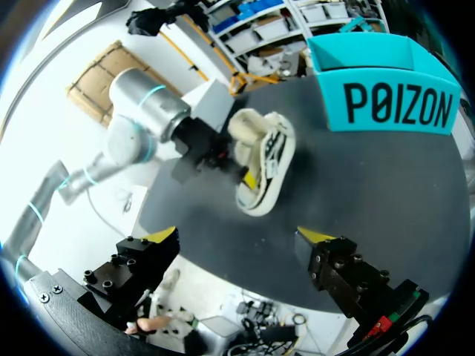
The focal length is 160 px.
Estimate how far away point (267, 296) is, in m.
0.22
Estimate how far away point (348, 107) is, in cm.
23.3
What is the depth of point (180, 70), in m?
1.61
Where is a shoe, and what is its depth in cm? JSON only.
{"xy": [264, 148], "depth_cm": 28.0}
